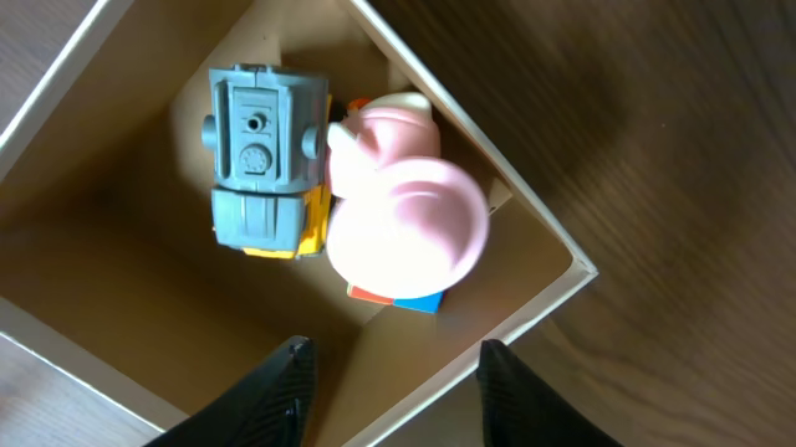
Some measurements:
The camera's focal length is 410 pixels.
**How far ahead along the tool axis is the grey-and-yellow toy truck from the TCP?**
9.0cm

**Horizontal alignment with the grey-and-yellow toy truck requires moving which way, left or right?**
left

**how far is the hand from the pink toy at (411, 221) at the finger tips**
7.3cm

